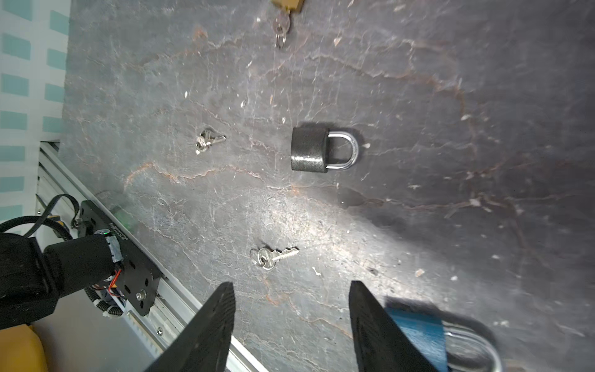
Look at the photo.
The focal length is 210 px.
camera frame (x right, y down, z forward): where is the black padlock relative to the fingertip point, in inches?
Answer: (0.5, -3.1, 2.5)
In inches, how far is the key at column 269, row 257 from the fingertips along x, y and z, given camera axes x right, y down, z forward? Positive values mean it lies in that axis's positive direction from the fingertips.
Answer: (-0.8, 0.7, 3.8)
